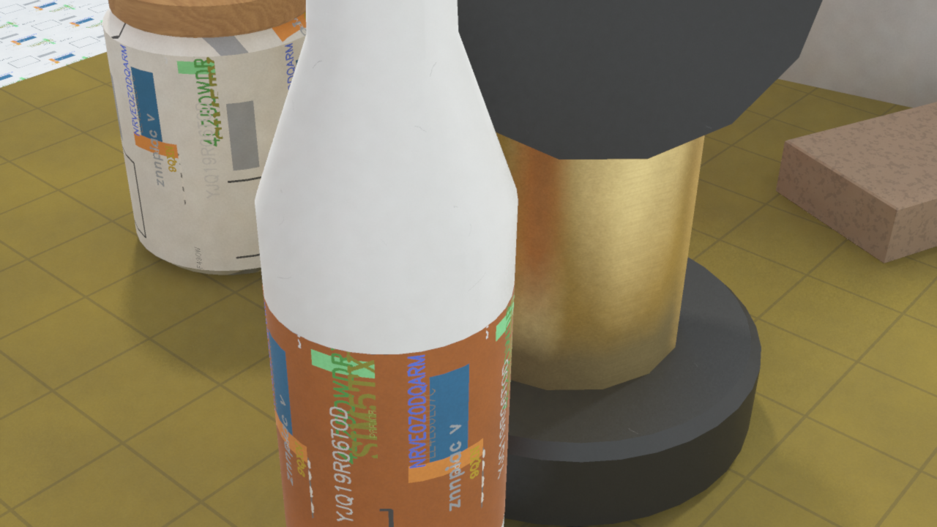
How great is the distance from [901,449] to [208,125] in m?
0.28

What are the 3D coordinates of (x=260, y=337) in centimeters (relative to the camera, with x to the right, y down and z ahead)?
(-8.1, 2.9, 45.0)

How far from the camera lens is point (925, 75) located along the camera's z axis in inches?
24.51

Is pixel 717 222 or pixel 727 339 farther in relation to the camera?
pixel 717 222

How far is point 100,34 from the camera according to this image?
3056 mm

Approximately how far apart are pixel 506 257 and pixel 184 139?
224 millimetres

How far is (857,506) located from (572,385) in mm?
102

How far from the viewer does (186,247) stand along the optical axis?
0.47 metres

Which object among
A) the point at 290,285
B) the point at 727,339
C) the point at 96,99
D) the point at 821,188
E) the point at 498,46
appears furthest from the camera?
the point at 96,99

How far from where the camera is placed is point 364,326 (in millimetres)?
250

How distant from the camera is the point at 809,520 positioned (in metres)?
0.37

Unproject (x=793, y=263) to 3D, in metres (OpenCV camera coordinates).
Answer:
(0.140, 0.000, 0.501)

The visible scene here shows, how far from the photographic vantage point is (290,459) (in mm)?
287

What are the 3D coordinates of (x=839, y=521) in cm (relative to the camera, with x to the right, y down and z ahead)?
(11.9, 8.3, 37.2)

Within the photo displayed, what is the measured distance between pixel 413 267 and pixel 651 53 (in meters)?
0.09

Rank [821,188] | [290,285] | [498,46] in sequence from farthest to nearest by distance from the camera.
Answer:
[821,188] > [498,46] > [290,285]

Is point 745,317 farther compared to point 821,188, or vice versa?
point 821,188

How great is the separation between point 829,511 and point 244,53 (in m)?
0.26

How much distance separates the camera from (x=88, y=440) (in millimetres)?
399

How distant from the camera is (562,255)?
34.3 centimetres

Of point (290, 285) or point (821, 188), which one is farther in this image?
point (821, 188)

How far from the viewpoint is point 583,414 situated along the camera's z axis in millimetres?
361

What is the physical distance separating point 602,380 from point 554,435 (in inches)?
1.10
